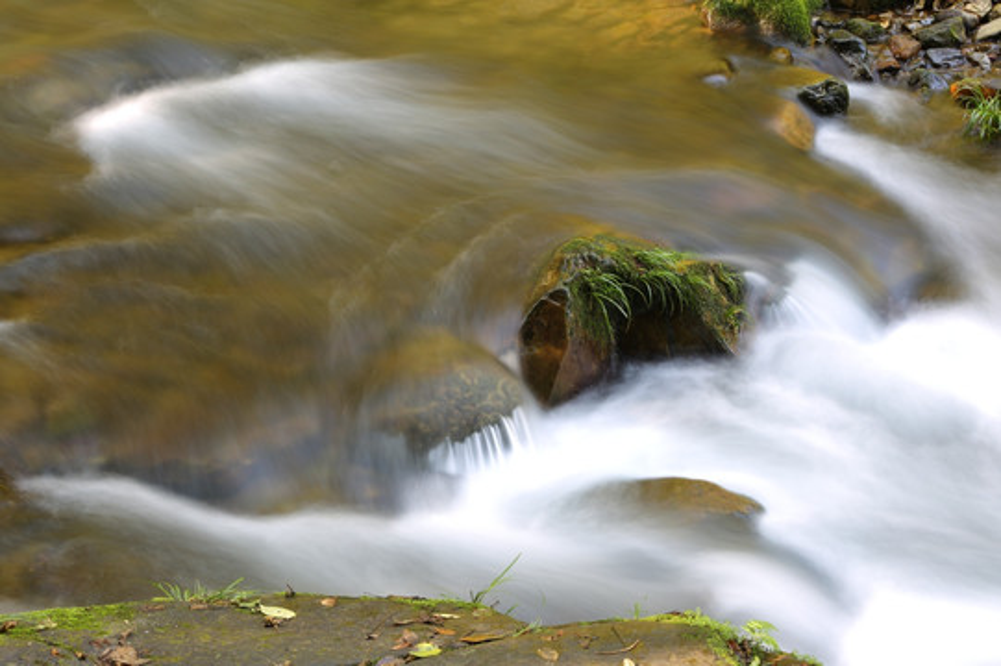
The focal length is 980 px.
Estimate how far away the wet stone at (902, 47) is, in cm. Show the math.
Edge pixels: (888, 46), (921, 46)
Real span ≈ 32.6 cm
Span in the image = 921 - 888 = 33 px
Distance from the camera = focal length * real span / span in the image = 980 * 32.6 / 33 = 968.1 cm
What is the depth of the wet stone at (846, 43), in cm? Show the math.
Edge pixels: (827, 35), (866, 51)
Real span ≈ 41.6 cm
Span in the image = sqrt((866 - 827)^2 + (51 - 35)^2) = 42 px
Distance from the camera = focal length * real span / span in the image = 980 * 41.6 / 42 = 970.7 cm
